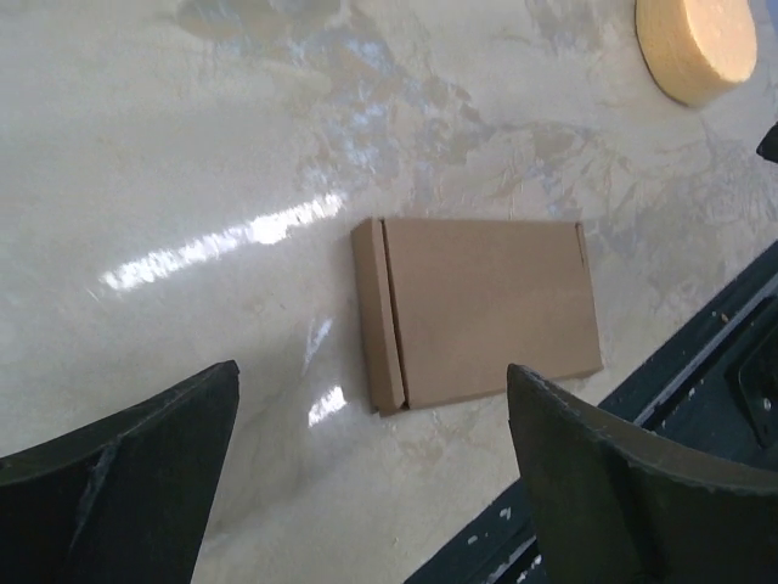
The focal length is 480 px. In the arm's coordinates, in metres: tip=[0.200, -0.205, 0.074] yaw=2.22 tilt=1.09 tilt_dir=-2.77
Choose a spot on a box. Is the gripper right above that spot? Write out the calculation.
Box: at (463, 298)
Where the gripper would land: (304, 376)
Offset right in the image ≈ 0.065 m
Offset up in the image ≈ 0.036 m
Image right, in the arm's axes = (cos(yaw), sin(yaw)) = (cos(2.22), sin(2.22)) = (-0.605, 0.797)
Image up, in the arm's axes = (-sin(yaw), cos(yaw)) = (-0.797, -0.605)
Move = offset right · image right + offset up · image up = 0.065 · (-0.605, 0.797) + 0.036 · (-0.797, -0.605) = (-0.068, 0.030) m
New position = tip + move = (0.200, -0.205) + (-0.068, 0.030) = (0.132, -0.175) m
Length of the move = √((-0.068)² + 0.030²) = 0.074 m
Lined up (within 0.02 m)? 0.074 ≥ 0.02, so no
